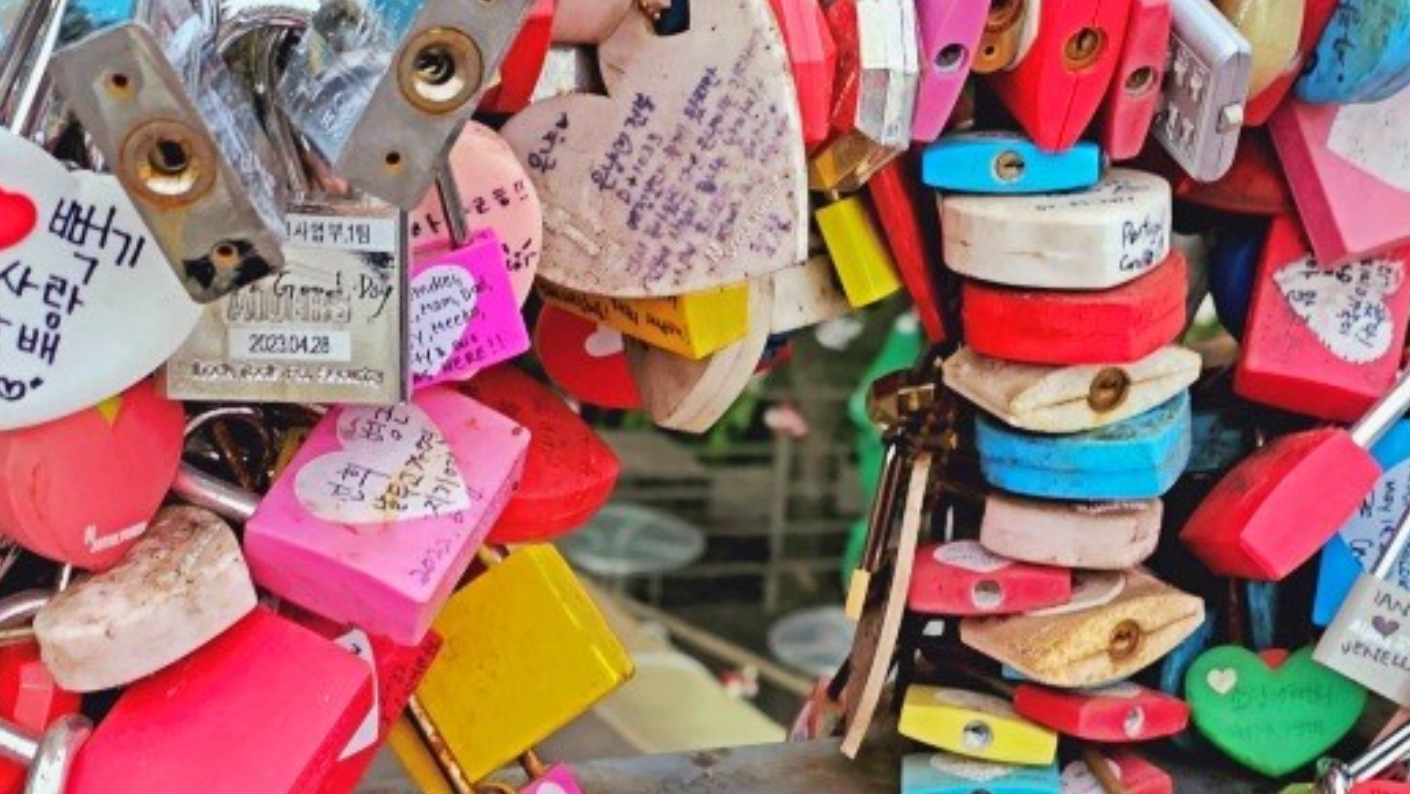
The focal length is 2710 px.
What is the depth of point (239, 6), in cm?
37.2
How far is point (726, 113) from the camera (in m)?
0.42
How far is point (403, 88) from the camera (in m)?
0.36
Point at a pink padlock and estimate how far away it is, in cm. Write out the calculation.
Location: (387, 507)
Endpoints: (269, 590), (513, 423)
Span in the image = √((513 − 269)² + (590 − 423)²) = 296 px
True span ≈ 4.5 cm
Distance = focal length × true span ÷ span in the image = 2710 × 4.5 ÷ 296 = 41.2 cm
